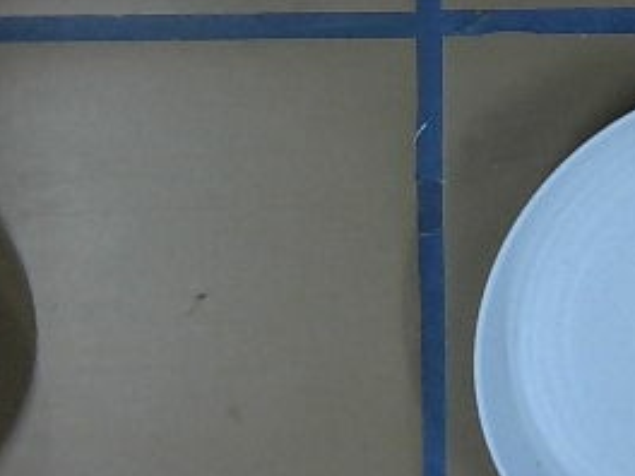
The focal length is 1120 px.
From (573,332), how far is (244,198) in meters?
0.14

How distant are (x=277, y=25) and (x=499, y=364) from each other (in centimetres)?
15.9

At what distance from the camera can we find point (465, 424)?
0.47 m

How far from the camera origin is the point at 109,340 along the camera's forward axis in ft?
1.57

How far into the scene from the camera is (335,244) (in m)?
0.46

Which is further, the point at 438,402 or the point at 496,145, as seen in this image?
the point at 438,402

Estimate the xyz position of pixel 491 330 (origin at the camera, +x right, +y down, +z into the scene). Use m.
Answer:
(0.069, 0.037, 0.442)

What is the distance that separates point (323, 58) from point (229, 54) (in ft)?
0.12

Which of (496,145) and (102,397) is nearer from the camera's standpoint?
(496,145)

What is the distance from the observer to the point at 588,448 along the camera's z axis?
1.518 ft

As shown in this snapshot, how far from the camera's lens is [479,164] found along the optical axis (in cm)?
43.9

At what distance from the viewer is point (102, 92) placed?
448 mm

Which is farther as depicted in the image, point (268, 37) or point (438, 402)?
point (438, 402)

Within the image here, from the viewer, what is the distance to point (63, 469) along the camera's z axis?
500mm

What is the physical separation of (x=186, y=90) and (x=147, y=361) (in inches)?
4.53

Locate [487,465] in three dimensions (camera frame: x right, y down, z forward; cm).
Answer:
(7.2, 9.7, 47.9)

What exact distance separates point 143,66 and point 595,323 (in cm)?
20.5

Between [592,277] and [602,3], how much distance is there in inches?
4.30

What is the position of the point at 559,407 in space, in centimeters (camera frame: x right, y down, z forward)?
(9.9, 7.0, 45.8)

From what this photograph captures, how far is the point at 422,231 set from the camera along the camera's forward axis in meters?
0.45

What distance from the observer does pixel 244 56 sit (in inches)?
17.20
